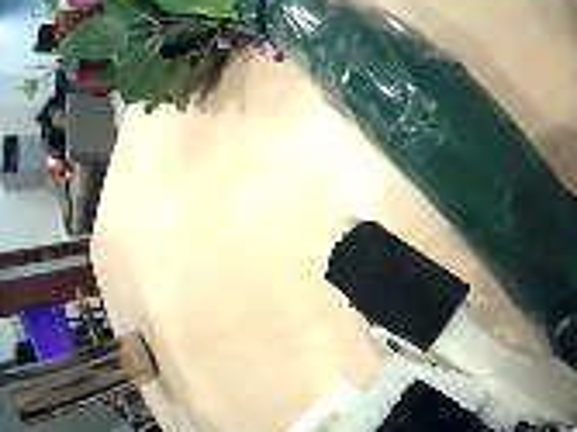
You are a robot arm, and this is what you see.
- measured depth of pixel x=475, y=205: 6.3 cm.
- 3D distance between pixel x=198, y=222 and pixel x=257, y=267: 8.1 cm.
- distance camera to pixel x=395, y=8: 10.3 cm.
